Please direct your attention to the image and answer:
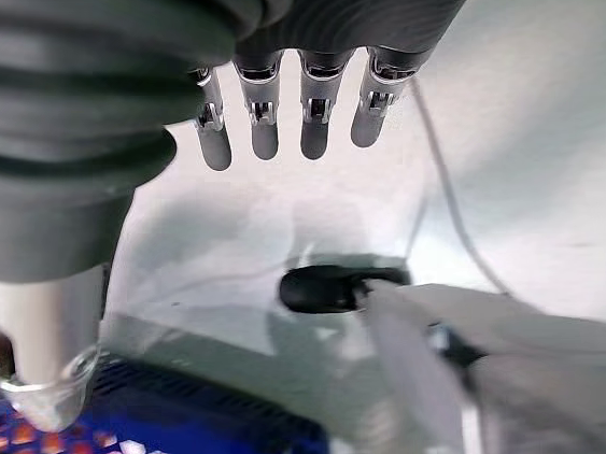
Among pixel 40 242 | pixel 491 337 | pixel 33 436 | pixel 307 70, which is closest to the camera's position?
pixel 40 242

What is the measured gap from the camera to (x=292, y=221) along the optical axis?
576 millimetres

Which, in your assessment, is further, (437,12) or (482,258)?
(482,258)

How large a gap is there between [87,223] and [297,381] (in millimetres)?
543

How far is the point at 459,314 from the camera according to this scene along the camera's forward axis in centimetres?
23.1

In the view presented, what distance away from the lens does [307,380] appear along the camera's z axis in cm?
53.1

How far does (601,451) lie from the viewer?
102 millimetres

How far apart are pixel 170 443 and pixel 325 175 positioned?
0.428 m

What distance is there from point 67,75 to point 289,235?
0.539 m

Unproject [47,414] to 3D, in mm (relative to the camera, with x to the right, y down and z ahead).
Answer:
(-48, 36, 61)

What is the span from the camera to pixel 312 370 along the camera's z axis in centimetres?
53.2

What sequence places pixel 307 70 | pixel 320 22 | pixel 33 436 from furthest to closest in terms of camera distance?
pixel 33 436 > pixel 307 70 > pixel 320 22

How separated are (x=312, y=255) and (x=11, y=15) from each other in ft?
1.790

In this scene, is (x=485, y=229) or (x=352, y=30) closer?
(x=352, y=30)

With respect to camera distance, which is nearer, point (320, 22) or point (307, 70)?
point (320, 22)

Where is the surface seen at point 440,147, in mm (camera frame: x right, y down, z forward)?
(223, -129, 572)

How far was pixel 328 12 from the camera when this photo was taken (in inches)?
2.78

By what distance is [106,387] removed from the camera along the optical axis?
0.398m

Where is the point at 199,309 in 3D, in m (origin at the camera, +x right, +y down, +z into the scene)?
(-0.174, 0.138, 0.558)

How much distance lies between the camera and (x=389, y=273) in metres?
0.533

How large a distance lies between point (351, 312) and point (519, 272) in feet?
0.864

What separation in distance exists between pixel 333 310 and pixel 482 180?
0.316 meters

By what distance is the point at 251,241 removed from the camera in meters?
0.573
